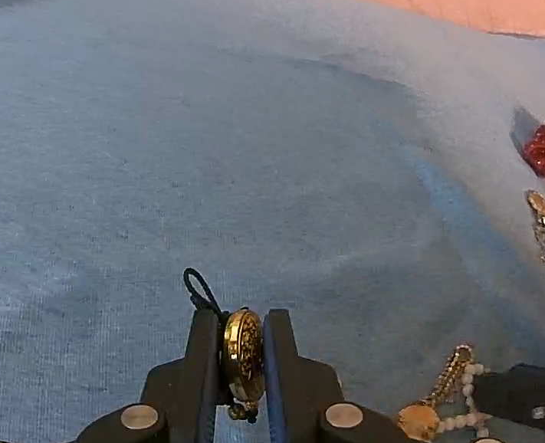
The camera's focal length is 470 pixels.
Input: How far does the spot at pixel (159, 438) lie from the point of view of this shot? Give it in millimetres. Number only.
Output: 76
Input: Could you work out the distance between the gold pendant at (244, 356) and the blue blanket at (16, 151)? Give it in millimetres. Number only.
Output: 166
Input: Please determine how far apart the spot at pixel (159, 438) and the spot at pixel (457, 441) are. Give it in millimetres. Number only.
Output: 159
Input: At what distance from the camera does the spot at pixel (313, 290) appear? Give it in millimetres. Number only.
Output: 212
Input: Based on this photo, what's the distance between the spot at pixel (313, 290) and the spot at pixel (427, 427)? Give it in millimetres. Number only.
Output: 81
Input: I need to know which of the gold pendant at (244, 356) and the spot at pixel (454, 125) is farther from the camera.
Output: spot at pixel (454, 125)
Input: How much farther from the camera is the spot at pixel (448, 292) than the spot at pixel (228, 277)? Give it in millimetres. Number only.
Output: 33
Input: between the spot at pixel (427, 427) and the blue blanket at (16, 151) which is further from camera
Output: blue blanket at (16, 151)
